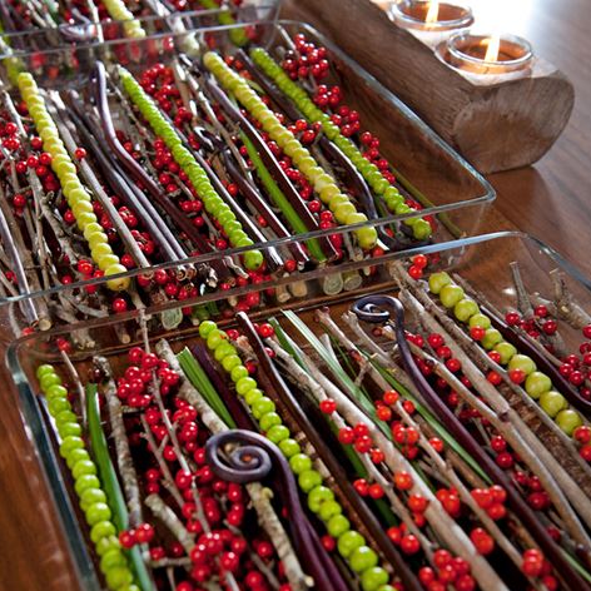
**Question:** Which is nearest the camera out of the green grass blade at pixel (204,385) and the lit candle at pixel (487,55)?
**Answer:** green grass blade

**Question:** Along the viewing direction, how far away is the dark purple stem at pixel (145,177) in cm? Roughly is fine.
**Answer:** 82

**Question:** How far away from the viewer does the green berry cluster at pixel (322,501) sit in cm? Roughly is fine.
**Answer:** 62

**Question:** Can you tell me whether the surface at (229,527) or the surface at (128,293) is closer to the camera?
**Answer:** surface at (229,527)

**Question:** Does the surface at (561,324) fall at a range of less than 200 centimeters from the camera?
**Answer:** Yes

**Question:** Please report the distance between the lens and the surface at (263,397). Report lengths in cm. Roughly is fine.
**Answer:** 67

**Question:** how far apart the green berry cluster at pixel (322,501) and the dark purple stem at pixel (145,177)
Report lengths in cm. Roughly is fine.
**Answer:** 28

